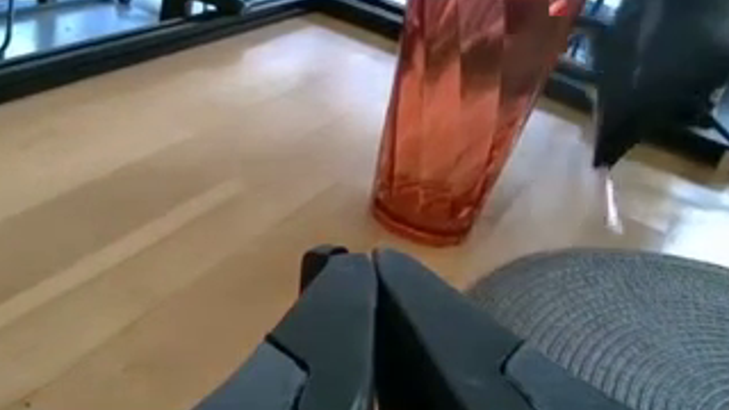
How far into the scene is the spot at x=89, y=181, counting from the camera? approximately 40.1 centimetres
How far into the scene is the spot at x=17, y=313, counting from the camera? approximately 29.8 centimetres
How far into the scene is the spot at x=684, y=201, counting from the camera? approximately 59.6 centimetres
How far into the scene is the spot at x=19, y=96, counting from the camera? approximately 46.3 centimetres
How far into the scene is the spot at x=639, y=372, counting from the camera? approximately 37.1 centimetres
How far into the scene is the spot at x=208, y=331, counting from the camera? approximately 32.1 centimetres
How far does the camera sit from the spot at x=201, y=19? approximately 65.1 centimetres
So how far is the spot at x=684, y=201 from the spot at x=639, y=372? approximately 26.6 centimetres
